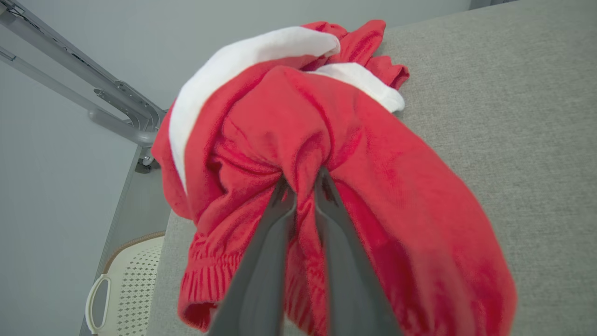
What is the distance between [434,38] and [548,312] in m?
0.247

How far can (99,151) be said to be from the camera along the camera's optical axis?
24.16 inches

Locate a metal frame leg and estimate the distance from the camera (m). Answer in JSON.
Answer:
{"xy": [115, 126], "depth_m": 0.653}

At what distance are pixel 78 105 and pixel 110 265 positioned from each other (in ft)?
1.375

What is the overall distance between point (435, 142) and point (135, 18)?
66.2 cm

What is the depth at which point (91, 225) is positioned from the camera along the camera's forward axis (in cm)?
57.9

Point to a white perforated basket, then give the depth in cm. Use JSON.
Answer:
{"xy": [126, 284], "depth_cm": 52.9}

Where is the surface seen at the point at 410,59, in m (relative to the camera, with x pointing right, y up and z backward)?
(0.112, 0.100, -0.232)

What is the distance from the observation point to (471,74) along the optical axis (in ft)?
0.657

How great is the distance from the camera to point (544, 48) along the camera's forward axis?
191mm

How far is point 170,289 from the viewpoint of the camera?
0.681ft

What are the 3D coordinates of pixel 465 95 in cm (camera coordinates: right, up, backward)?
(14.0, 5.4, -19.2)

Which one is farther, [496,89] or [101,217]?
[101,217]

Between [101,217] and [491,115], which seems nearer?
[491,115]

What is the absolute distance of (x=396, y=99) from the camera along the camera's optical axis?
0.612ft

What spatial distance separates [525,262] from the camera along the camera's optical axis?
13.1 centimetres

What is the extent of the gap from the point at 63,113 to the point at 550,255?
2.842 ft

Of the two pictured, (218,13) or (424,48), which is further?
(218,13)

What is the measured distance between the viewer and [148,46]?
573 mm
